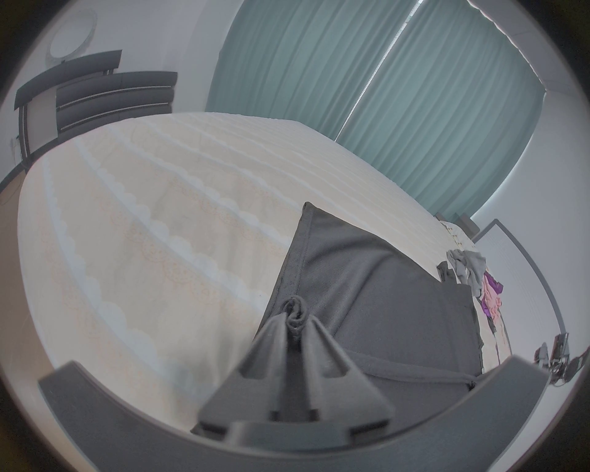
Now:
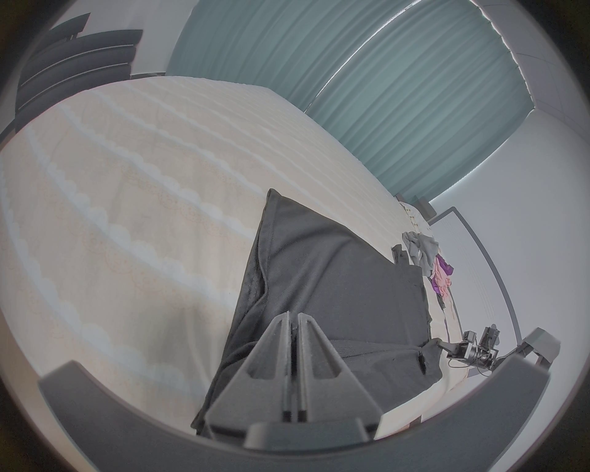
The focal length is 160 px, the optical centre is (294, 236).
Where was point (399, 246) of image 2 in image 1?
[445, 263]
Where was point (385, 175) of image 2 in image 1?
[423, 194]
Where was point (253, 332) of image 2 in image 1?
hidden
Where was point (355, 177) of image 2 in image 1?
[391, 196]
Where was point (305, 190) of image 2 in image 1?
[341, 206]
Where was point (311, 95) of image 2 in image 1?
[340, 123]
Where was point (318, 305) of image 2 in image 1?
[358, 320]
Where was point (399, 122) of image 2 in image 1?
[427, 138]
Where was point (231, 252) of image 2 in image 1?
[265, 255]
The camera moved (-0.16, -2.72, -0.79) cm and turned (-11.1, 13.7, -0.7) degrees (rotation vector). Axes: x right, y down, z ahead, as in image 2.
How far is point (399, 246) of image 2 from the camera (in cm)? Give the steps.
Same point in image 1: (445, 263)
Lens distortion: too large to triangulate
Depth by eye ≈ 44.3 cm
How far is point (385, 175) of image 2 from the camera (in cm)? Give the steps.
Same point in image 1: (423, 194)
Lens distortion: too large to triangulate
Depth by eye ≈ 151.8 cm
